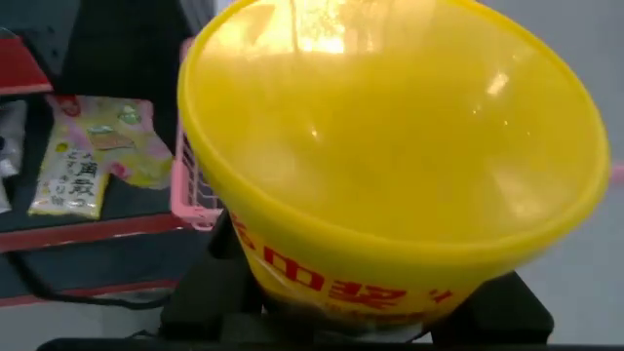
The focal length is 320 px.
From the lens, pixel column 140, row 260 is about 975 millimeters away.
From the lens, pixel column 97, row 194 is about 618 millimeters away.
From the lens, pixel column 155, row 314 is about 999 millimeters away.
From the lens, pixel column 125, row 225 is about 624 millimeters away.
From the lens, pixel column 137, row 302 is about 1000 millimeters away.
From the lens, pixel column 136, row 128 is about 497 millimeters away.
